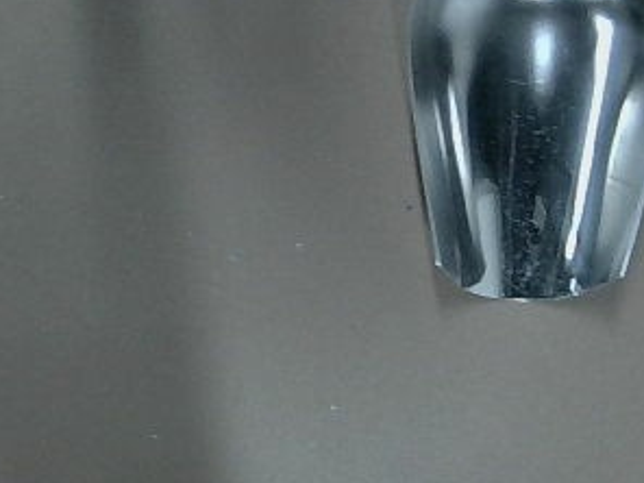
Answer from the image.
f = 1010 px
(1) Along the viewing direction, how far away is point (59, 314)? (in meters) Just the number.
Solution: 0.394
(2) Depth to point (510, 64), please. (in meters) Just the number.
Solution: 0.361
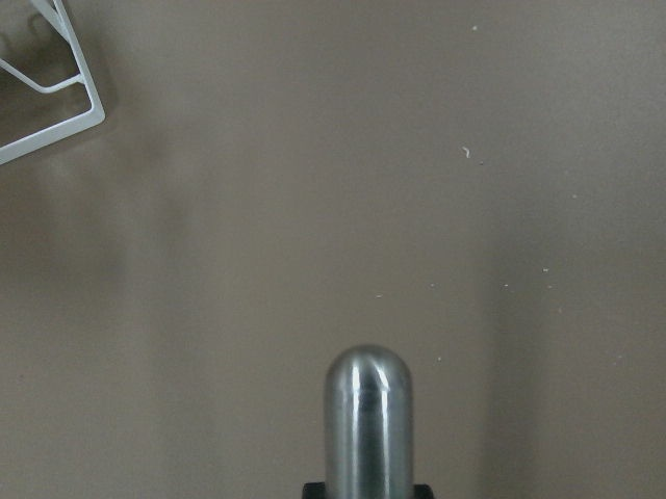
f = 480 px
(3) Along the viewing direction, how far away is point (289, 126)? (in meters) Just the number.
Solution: 0.304
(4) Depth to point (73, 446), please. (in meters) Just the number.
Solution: 0.271
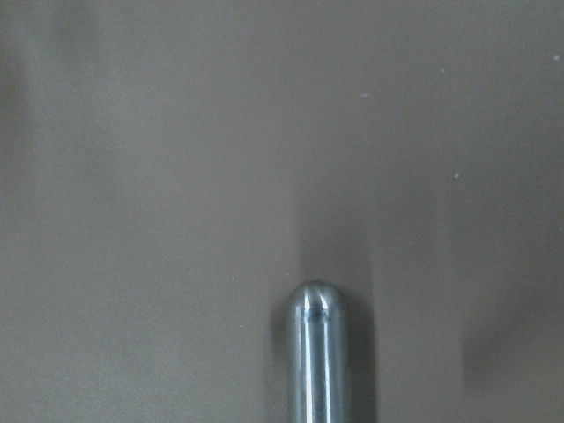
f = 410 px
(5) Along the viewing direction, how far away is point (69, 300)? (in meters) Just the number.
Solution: 0.190
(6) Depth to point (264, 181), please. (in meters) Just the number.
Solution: 0.177
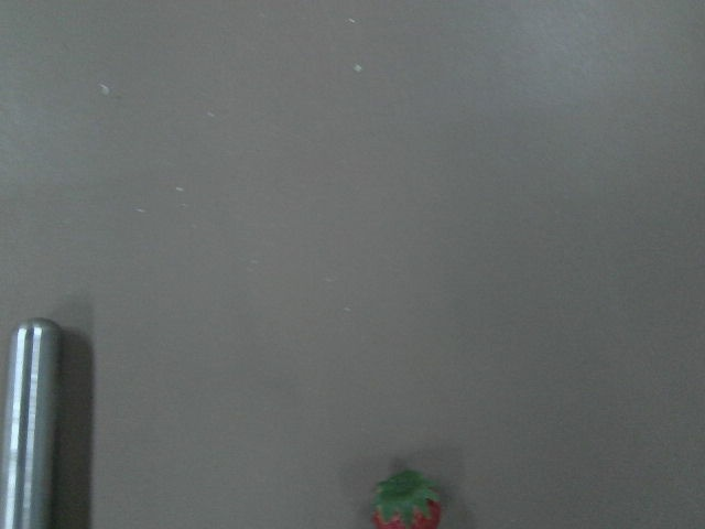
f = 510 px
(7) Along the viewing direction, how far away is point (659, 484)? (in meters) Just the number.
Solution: 0.251
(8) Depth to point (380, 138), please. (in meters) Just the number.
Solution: 0.284
